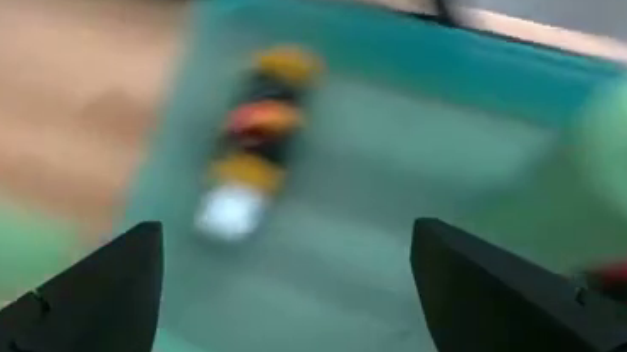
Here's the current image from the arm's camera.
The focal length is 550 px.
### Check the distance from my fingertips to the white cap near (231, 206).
approximately 17.0 centimetres

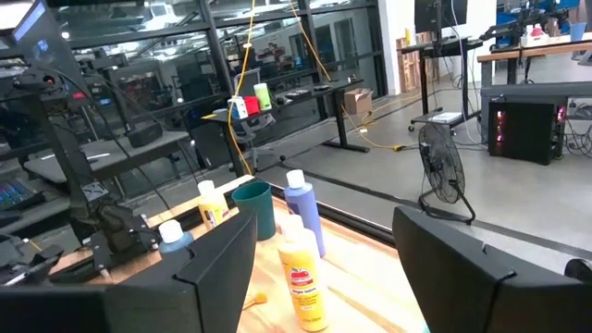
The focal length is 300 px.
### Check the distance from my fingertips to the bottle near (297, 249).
approximately 26.1 centimetres

